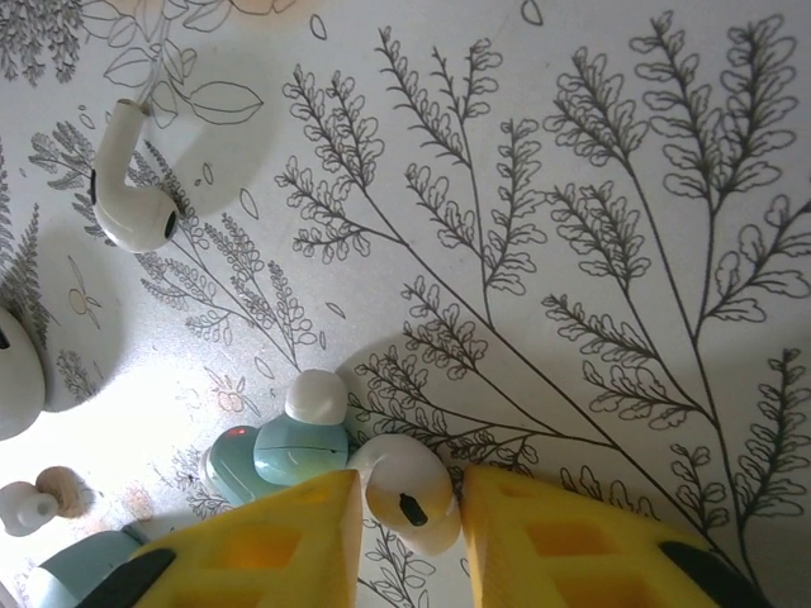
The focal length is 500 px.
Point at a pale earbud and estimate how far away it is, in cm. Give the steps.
Position in the image: (136, 215)
Edges: (107, 127), (149, 250)
Size in pixels = √((149 - 107)² + (250 - 127)²) = 130 px
Physical size ≈ 2.8 cm
Distance = focal length × physical size / size in pixels = 500 × 2.8 / 130 = 10.8 cm
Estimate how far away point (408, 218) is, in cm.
8.6
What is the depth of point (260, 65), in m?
0.093
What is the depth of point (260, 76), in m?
0.094
